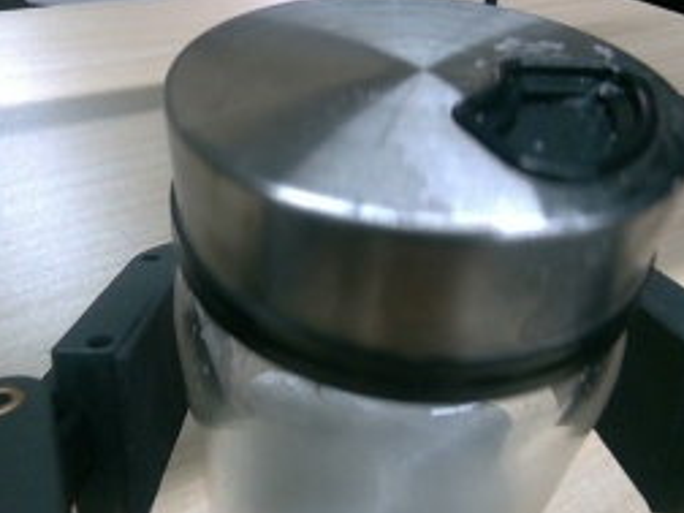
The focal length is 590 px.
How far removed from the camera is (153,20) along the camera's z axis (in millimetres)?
453

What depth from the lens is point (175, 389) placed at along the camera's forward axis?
0.09m

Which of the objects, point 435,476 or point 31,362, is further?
point 31,362

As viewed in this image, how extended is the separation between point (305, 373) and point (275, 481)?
0.066 ft

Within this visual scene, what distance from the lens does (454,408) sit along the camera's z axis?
0.06 meters

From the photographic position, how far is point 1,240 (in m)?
0.24

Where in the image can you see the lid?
(422,150)

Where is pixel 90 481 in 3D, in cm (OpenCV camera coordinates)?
(-3.1, 2.8, 7.4)

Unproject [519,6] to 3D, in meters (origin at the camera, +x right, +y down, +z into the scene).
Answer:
(0.171, -0.241, 0.559)

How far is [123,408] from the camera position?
7.0 centimetres

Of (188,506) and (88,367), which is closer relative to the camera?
(88,367)

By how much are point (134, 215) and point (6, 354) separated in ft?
0.27

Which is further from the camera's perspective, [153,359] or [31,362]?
[31,362]

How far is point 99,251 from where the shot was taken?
9.40 inches

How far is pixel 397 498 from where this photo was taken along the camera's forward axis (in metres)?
0.07

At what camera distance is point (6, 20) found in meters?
0.43

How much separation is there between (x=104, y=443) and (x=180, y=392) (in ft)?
0.05
